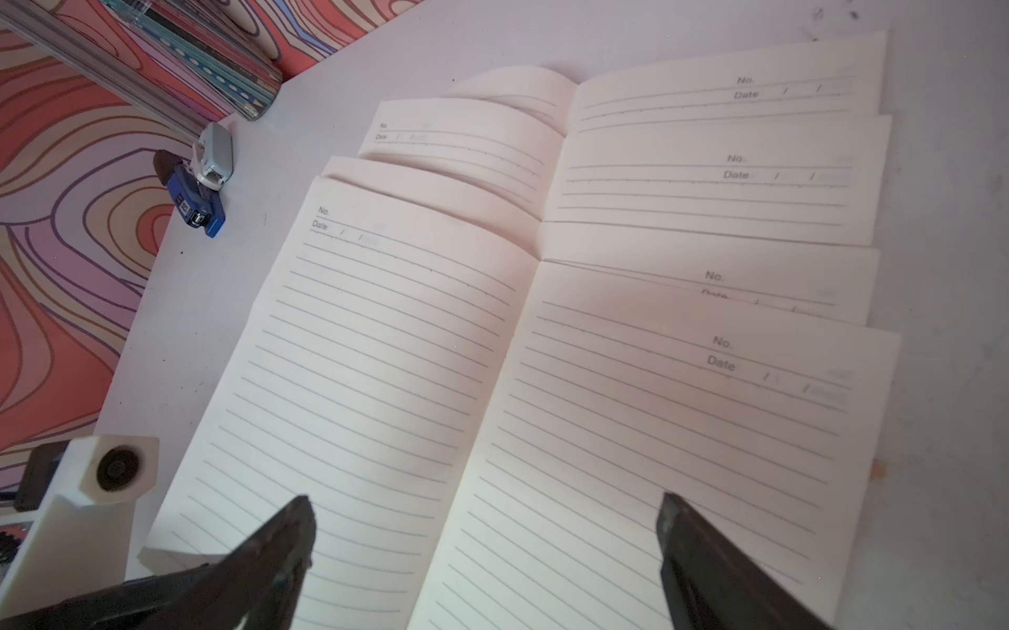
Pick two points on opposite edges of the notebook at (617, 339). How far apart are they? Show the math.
True size ≈ 32.0 cm
Edges: (230, 358), (866, 327)
Size in pixels = √((866 - 230)² + (358 - 327)²) = 637 px
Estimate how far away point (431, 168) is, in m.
0.243
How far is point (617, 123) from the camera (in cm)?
21.3
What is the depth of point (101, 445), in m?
0.188
